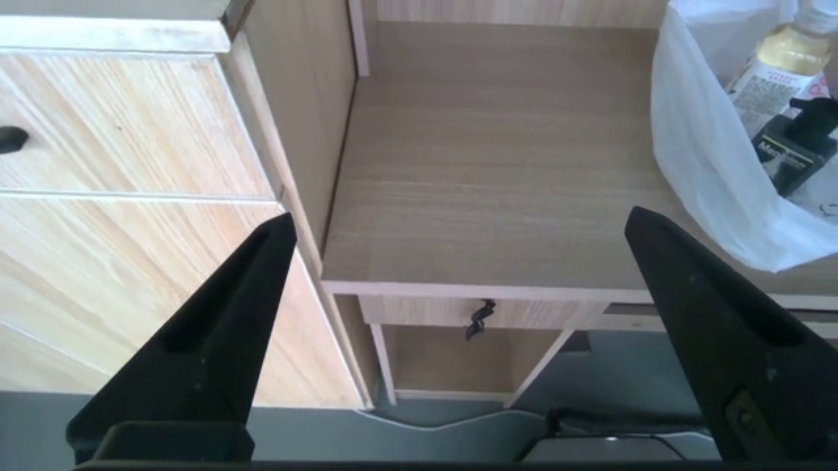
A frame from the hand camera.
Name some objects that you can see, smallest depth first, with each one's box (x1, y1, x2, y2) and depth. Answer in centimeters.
1. light wood cabinet: [0, 0, 377, 408]; 28.9 cm
2. clear bottle with yellow liquid: [725, 0, 838, 137]; 43.7 cm
3. white plastic bag: [651, 0, 838, 272]; 43.9 cm
4. light wood cabinet: [323, 0, 838, 406]; 53.8 cm

